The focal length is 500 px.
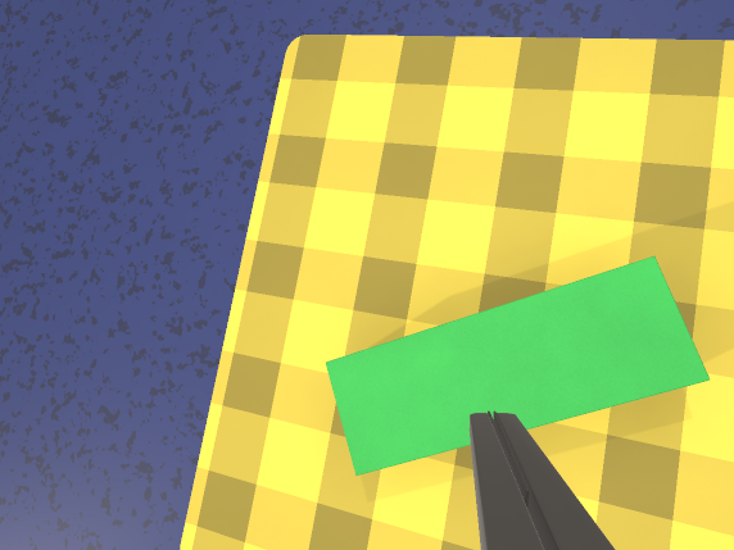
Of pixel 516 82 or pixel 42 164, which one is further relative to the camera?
pixel 42 164

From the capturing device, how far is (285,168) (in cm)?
26.2

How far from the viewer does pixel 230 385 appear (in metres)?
0.253

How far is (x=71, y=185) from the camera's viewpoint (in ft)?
0.984

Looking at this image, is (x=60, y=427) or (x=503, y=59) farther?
(x=60, y=427)

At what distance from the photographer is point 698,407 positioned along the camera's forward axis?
19.8 cm

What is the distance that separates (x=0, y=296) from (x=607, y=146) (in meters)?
0.344

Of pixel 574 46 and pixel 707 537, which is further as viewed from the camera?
pixel 574 46

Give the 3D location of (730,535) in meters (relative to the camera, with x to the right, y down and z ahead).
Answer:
(0.137, 0.098, 0.190)

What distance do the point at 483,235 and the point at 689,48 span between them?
0.121m

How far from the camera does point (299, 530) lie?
0.234m

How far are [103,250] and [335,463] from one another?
0.178 m

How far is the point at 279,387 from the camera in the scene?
24.6 centimetres

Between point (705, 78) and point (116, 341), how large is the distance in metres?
0.315

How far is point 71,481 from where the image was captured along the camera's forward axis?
0.889 ft

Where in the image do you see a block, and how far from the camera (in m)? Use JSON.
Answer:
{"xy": [516, 366], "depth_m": 0.188}

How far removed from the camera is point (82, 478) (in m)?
0.269

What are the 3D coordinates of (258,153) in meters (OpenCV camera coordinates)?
(-0.058, -0.066, 0.268)
